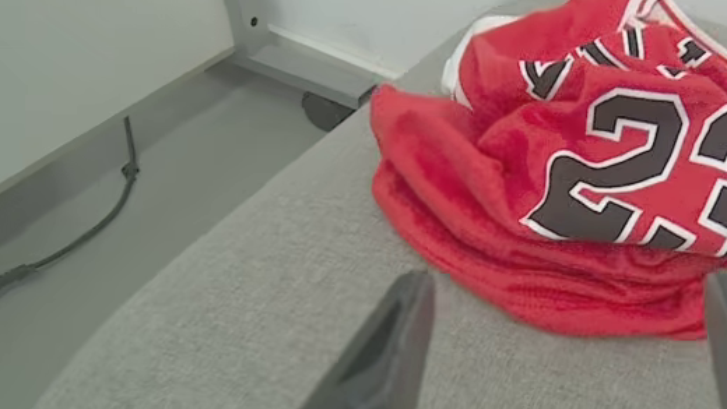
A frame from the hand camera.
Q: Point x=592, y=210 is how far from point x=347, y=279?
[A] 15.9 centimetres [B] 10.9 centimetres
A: [B] 10.9 centimetres
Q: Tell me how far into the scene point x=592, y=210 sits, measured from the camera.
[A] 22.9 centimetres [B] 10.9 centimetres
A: [A] 22.9 centimetres
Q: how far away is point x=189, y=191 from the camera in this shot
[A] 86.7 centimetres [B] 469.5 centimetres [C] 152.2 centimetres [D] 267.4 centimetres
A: [A] 86.7 centimetres
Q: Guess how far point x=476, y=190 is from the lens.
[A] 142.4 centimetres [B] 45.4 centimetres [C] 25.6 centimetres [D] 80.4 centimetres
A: [C] 25.6 centimetres
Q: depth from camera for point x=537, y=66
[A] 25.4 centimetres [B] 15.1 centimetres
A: [A] 25.4 centimetres
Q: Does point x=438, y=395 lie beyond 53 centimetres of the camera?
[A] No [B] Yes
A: [A] No
